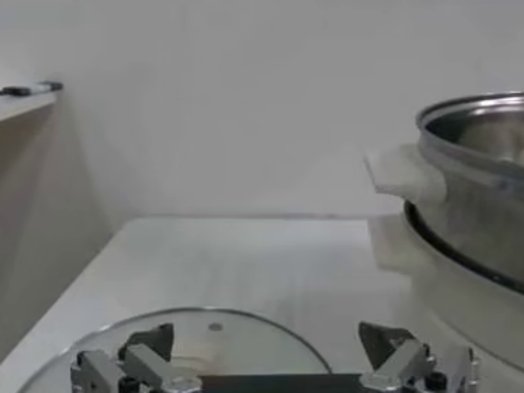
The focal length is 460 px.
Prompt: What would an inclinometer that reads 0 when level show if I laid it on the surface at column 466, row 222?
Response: About 89 deg.

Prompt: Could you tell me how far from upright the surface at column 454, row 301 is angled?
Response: About 10 deg.

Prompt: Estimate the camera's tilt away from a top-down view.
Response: About 68 deg.

